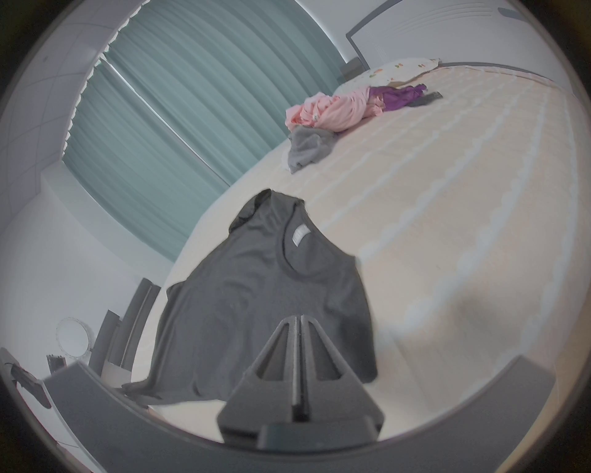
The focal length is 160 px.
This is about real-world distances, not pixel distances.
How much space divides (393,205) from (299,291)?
14.8cm

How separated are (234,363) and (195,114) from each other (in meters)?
1.810

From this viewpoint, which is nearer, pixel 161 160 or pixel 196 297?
pixel 196 297

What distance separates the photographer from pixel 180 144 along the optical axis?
1.233 m

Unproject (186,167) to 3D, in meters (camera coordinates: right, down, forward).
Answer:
(-1.141, -0.730, 1.383)

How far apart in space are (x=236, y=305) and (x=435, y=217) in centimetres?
28.0

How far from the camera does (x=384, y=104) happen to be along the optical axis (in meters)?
0.351

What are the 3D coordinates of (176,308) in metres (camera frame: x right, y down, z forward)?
(-0.344, 0.207, 0.373)

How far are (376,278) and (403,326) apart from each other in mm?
48

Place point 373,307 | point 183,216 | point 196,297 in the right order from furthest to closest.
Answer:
point 183,216, point 196,297, point 373,307

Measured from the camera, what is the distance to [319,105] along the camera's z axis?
0.340 metres

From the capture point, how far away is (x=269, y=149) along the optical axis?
1434 mm

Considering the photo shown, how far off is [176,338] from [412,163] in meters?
0.569

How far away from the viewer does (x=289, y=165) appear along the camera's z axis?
1.436 ft

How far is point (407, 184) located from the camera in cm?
17.0

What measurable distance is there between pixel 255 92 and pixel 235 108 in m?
0.224

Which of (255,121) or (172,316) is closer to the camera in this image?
(172,316)

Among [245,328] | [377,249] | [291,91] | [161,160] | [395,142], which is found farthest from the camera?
[161,160]

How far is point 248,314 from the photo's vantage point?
198 millimetres

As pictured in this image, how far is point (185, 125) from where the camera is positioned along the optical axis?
1.138 meters

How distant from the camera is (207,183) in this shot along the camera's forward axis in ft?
5.043

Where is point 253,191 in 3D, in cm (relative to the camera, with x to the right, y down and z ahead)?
(-16.6, -17.9, 60.6)

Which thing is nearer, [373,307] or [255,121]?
[373,307]
